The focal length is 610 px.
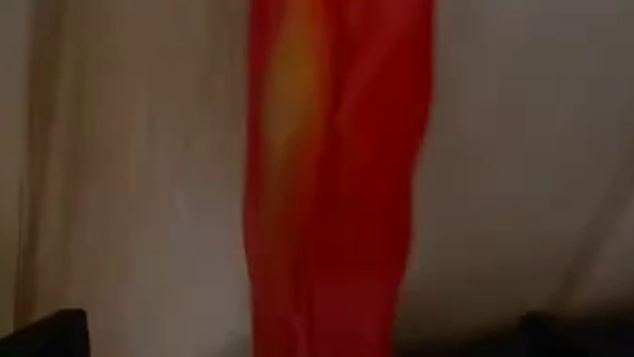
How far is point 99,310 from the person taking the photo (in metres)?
0.144

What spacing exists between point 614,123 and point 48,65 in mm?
126

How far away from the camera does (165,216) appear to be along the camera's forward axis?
13.7cm

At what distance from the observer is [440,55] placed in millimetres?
134

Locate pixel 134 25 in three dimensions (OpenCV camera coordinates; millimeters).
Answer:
(-35, -29, 119)

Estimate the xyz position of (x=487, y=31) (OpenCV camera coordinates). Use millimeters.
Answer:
(35, -30, 134)

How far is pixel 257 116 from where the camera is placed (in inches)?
4.31

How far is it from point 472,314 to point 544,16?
0.252 feet

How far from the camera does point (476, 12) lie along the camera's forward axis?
132 mm

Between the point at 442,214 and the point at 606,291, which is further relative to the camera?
the point at 606,291

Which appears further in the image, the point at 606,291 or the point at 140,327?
the point at 606,291

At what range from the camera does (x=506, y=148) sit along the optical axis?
5.78 inches

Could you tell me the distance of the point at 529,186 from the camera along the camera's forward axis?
153mm

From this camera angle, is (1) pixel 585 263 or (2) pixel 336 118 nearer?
(2) pixel 336 118

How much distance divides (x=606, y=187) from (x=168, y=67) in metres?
0.109

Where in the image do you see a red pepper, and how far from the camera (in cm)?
[338,176], 10.5 cm

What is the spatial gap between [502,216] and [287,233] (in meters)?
0.067

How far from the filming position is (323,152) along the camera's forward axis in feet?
0.339
